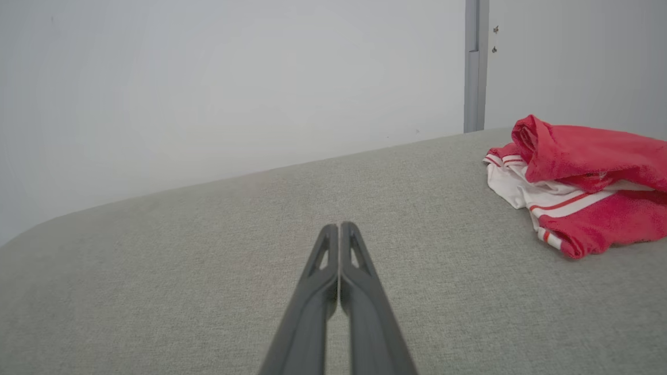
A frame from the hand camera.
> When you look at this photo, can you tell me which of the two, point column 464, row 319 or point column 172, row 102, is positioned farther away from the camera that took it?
Point column 172, row 102
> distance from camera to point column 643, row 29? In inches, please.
22.3 inches
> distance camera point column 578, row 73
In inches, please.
24.0 inches
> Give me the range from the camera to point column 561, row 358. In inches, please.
6.6 inches
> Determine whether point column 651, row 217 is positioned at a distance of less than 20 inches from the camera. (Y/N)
Y
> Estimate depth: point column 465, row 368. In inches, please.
7.0 inches
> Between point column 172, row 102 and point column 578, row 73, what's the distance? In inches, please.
35.1 inches
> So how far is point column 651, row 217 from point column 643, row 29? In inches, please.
25.5 inches
